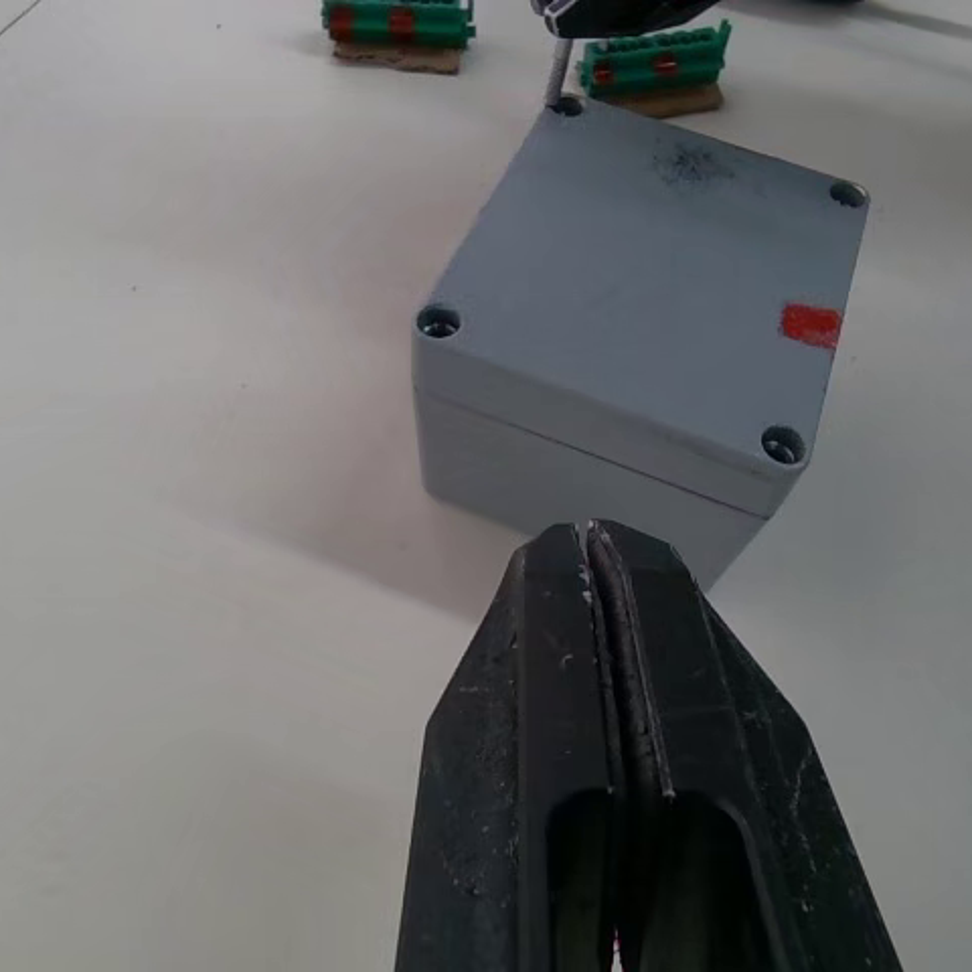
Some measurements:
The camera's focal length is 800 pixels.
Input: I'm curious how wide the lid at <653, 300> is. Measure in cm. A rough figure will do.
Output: Around 7 cm.
